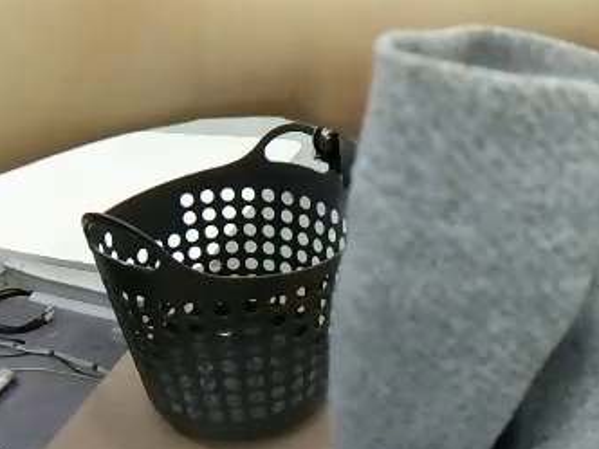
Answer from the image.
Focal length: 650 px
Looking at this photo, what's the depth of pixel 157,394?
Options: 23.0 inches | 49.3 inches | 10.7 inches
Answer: 23.0 inches
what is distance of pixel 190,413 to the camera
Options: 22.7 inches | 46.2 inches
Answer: 22.7 inches
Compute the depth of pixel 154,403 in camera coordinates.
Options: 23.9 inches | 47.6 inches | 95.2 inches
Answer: 23.9 inches
